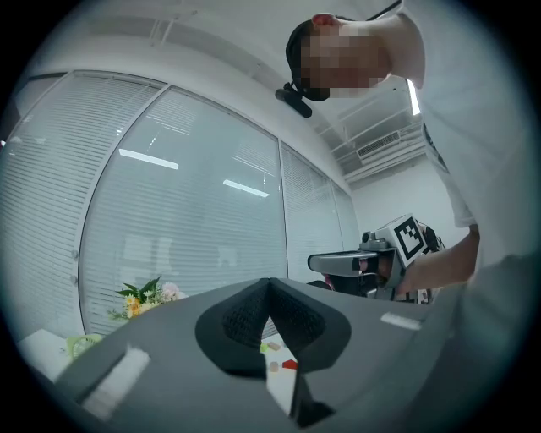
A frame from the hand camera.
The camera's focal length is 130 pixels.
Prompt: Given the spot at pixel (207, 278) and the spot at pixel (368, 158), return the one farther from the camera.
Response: The spot at pixel (368, 158).

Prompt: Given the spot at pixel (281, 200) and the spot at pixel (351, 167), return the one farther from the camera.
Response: The spot at pixel (351, 167).

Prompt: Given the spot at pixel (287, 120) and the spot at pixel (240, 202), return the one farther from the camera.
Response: The spot at pixel (287, 120).

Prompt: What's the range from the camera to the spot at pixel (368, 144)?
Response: Looks like 2.05 meters.

